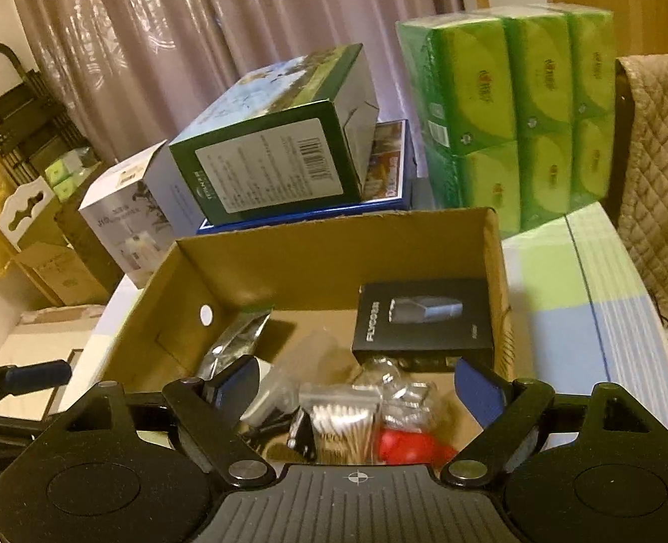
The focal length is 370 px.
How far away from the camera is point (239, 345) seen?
377 millimetres

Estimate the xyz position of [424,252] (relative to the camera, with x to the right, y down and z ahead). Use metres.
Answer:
(0.083, -0.017, 0.336)

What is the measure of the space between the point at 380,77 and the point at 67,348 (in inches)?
56.46

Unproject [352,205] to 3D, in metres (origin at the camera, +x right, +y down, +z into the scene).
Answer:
(0.020, -0.073, 0.410)

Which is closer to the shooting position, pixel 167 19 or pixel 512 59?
pixel 512 59

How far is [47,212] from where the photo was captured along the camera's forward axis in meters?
1.114

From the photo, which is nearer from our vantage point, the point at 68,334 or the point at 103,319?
the point at 103,319

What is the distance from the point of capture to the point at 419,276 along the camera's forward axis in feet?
1.181

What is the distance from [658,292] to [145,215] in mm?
926

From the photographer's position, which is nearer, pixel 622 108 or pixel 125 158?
pixel 622 108

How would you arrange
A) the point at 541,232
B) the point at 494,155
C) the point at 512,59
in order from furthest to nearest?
1. the point at 541,232
2. the point at 494,155
3. the point at 512,59

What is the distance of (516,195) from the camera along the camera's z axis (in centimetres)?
39.5

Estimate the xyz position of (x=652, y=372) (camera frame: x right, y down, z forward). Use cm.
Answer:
(30.0, 9.7, 25.1)

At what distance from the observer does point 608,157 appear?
38.3 centimetres

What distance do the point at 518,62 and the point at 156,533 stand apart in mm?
406

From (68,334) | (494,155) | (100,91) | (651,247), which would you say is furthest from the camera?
(100,91)

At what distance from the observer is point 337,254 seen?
14.33 inches

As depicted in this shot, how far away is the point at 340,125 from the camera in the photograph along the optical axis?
34.7cm

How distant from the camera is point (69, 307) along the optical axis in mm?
1160

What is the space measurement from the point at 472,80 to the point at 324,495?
0.357 meters

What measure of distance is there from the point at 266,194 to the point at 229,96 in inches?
6.87

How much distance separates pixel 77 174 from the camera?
117.1cm

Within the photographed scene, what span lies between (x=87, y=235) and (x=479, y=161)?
1202 millimetres
